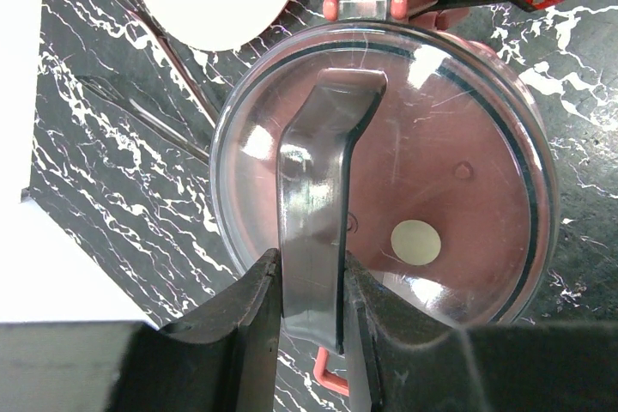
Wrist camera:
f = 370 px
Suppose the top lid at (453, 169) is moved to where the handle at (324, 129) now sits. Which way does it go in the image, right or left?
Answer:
Left
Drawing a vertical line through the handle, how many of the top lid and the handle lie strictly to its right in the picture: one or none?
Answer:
One
